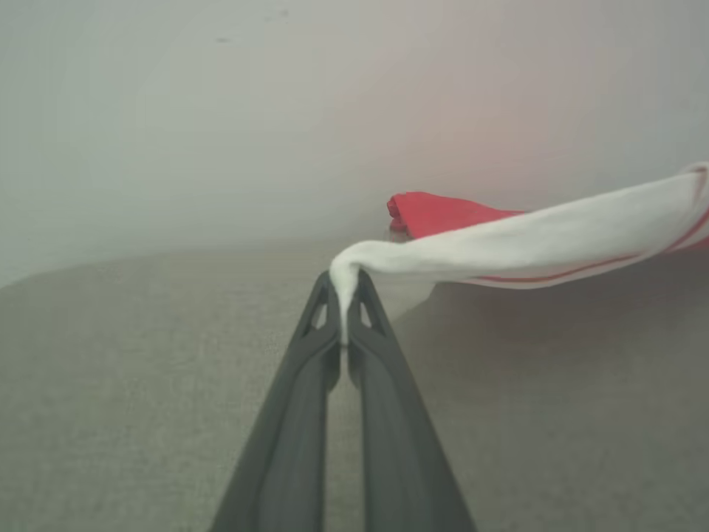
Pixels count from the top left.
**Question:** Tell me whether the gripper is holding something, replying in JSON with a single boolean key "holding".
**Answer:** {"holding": true}

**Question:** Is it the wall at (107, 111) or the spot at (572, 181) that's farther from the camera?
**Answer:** spot at (572, 181)

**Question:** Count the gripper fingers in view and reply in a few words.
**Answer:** Two gripper fingers.

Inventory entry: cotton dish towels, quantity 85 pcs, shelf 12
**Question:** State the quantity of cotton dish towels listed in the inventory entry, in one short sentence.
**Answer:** The entry lists 85 pcs of cotton dish towels.

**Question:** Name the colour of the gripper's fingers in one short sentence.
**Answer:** The gripper's fingers are dark grey.

